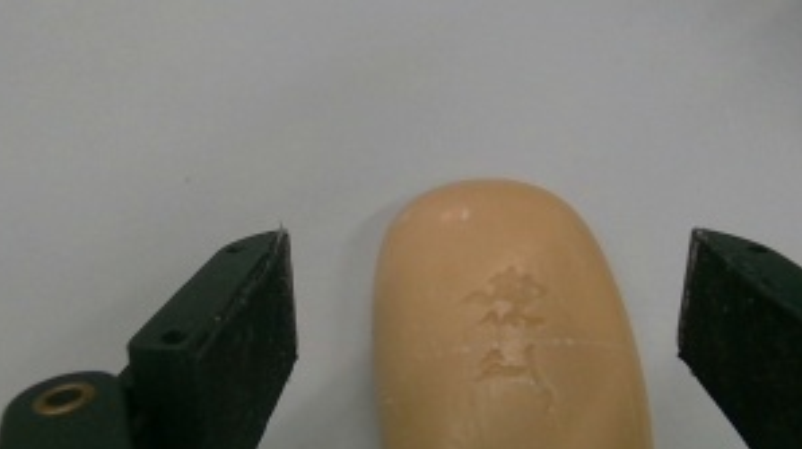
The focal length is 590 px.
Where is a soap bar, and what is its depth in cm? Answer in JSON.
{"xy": [504, 353], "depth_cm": 11.6}
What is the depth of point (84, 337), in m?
0.139
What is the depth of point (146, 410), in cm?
6.7
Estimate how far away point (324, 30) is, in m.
0.192
